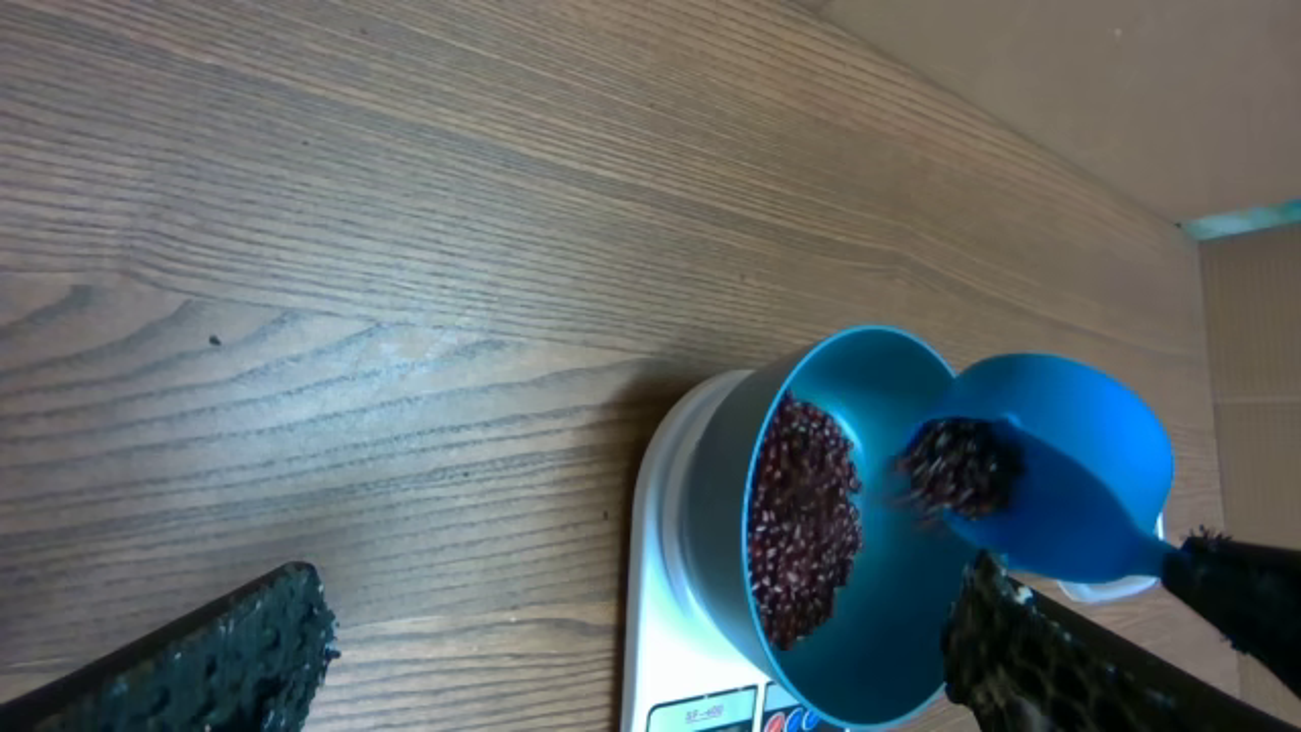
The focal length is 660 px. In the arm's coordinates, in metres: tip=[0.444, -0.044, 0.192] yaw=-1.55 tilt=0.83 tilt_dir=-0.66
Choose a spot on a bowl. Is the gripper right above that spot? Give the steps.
Bowl: at (860, 669)
Spot straight below the gripper: (359, 513)
Error right in the picture ≈ 0.210 m
Error up in the picture ≈ -0.073 m
Picture right, in the arm's axes = (cos(yaw), sin(yaw)) = (cos(-1.55), sin(-1.55)) = (0.021, -1.000)
Picture up, in the arm's axes = (-sin(yaw), cos(yaw)) = (1.000, 0.021)
Move = error right · picture right + error up · picture up = 0.210 · (0.021, -1.000) + (-0.073) · (1.000, 0.021) = (-0.069, -0.212) m
Target = tip + move = (0.444, -0.044) + (-0.069, -0.212) = (0.375, -0.256) m
Distance to move = √((-0.069)² + (-0.212)²) = 0.223 m
Lined up (within 0.02 m)? 0.223 ≥ 0.02, so no
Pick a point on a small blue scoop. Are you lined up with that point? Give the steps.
Small blue scoop: at (1068, 535)
Spot straight below the gripper: (359, 513)
Error right in the picture ≈ 0.200 m
Error up in the picture ≈ -0.003 m
Picture right, in the arm's axes = (cos(yaw), sin(yaw)) = (cos(-1.55), sin(-1.55)) = (0.021, -1.000)
Picture up, in the arm's axes = (-sin(yaw), cos(yaw)) = (1.000, 0.021)
Move = error right · picture right + error up · picture up = 0.200 · (0.021, -1.000) + (-0.003) · (1.000, 0.021) = (0.001, -0.200) m
Target = tip + move = (0.444, -0.044) + (0.001, -0.200) = (0.445, -0.244) m
Distance to move = √(0.001² + (-0.200)²) = 0.200 m
Lined up (within 0.02 m)? 0.200 ≥ 0.02, so no
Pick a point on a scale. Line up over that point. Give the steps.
Scale: at (698, 690)
Spot straight below the gripper: (359, 513)
Error right in the picture ≈ 0.153 m
Error up in the picture ≈ -0.086 m
Picture right, in the arm's axes = (cos(yaw), sin(yaw)) = (cos(-1.55), sin(-1.55)) = (0.021, -1.000)
Picture up, in the arm's axes = (-sin(yaw), cos(yaw)) = (1.000, 0.021)
Move = error right · picture right + error up · picture up = 0.153 · (0.021, -1.000) + (-0.086) · (1.000, 0.021) = (-0.083, -0.155) m
Target = tip + move = (0.444, -0.044) + (-0.083, -0.155) = (0.361, -0.199) m
Distance to move = √((-0.083)² + (-0.155)²) = 0.176 m
Lined up to begin with (within 0.02 m)? 0.176 ≥ 0.02, so no
